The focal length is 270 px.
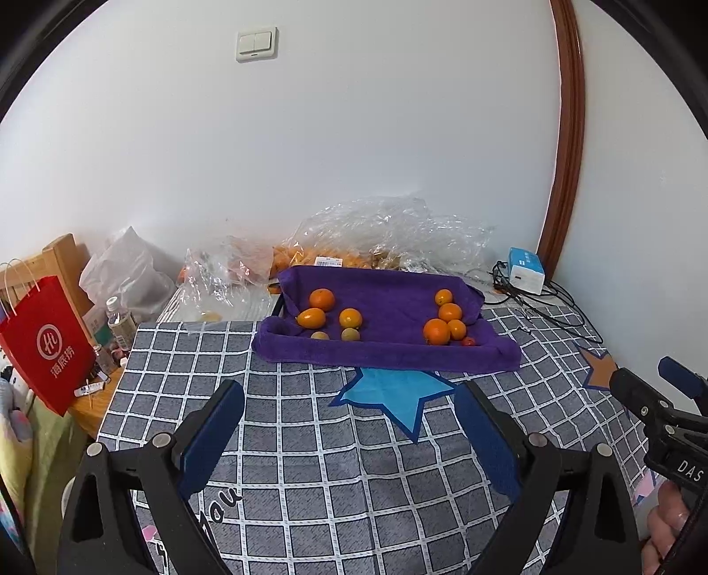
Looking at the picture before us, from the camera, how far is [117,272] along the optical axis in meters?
0.423

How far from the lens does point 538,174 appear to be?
0.546 metres

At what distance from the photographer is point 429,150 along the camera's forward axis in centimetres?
52.0

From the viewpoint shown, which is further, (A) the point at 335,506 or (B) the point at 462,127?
(B) the point at 462,127

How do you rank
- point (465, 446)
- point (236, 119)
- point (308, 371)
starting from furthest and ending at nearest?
point (236, 119) → point (308, 371) → point (465, 446)

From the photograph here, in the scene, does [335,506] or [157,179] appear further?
[157,179]

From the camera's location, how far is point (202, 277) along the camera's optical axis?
0.429 m

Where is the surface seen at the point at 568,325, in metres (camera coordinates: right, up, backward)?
(0.466, -0.039, -0.442)

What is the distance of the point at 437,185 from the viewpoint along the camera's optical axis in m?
0.568

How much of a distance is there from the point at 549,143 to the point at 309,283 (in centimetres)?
73.9

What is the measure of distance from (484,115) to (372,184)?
0.337 m

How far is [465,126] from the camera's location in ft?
1.591

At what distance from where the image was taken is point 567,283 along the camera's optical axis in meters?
0.595

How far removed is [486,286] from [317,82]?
1.893 ft

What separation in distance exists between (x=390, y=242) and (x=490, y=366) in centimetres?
33.4

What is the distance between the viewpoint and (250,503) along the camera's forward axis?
194mm

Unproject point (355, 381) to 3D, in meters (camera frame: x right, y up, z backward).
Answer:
(0.008, -0.094, -0.337)
